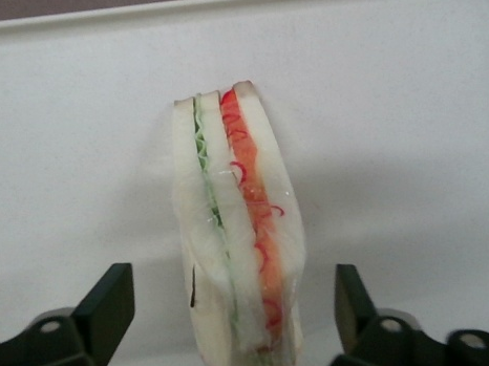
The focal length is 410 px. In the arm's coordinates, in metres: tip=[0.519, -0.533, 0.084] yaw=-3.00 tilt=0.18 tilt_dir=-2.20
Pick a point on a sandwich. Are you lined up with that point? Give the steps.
Sandwich: pixel (239, 236)
Going straight down, the gripper lands at: (237, 276)
Offset right in the image ≈ 0.002 m
Offset up in the image ≈ 0.015 m
Image right, in the arm's axes = (cos(yaw), sin(yaw)) = (cos(-3.00), sin(-3.00)) = (-0.990, -0.141)
Image up, in the arm's axes = (-sin(yaw), cos(yaw)) = (0.141, -0.990)
Move = offset right × image right + offset up × image up = 0.002 × (-0.990, -0.141) + 0.015 × (0.141, -0.990) = (0.000, -0.015) m
Target = tip + move = (0.519, -0.533) + (0.000, -0.015) = (0.519, -0.548) m
Length of the move = √(0.000² + (-0.015)²) = 0.015 m
Lined up (within 0.02 m)? 0.015 < 0.02, so yes
